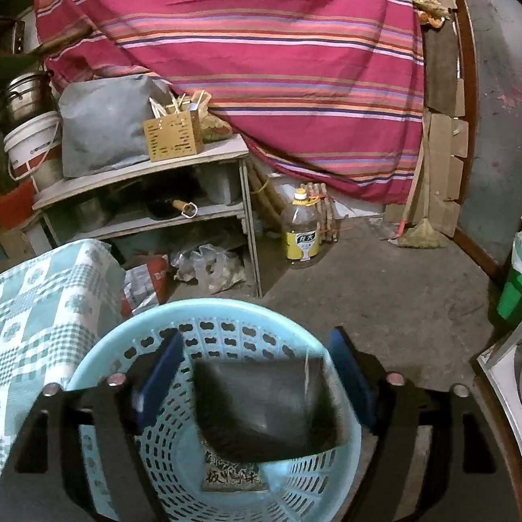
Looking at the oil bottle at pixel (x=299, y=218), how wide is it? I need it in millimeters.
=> That'd be about 152 mm.
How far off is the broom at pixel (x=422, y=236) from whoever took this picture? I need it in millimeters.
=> Approximately 1102 mm.
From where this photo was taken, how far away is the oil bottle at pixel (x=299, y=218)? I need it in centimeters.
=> About 97.7 cm.
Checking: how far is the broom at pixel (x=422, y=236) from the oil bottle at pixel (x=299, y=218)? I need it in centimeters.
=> About 73.1 cm apart.
